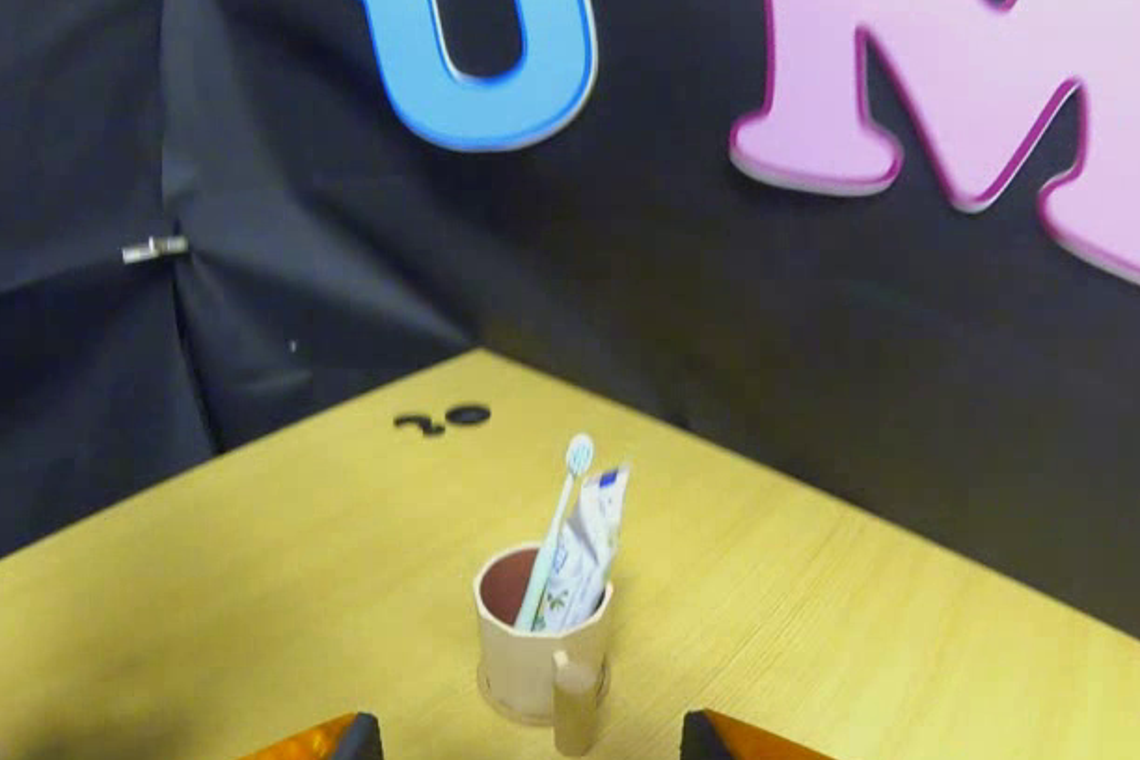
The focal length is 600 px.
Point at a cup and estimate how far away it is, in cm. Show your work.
Pixel: (516, 654)
Edges: (479, 634), (610, 634)
Size in the image = 610 - 479 = 131 px
Real size: about 6.8 cm
Distance = focal length * real size / size in the image = 600 * 6.8 / 131 = 31.1 cm
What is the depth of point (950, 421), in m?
0.378
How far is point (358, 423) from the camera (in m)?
0.695
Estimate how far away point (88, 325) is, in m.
0.732
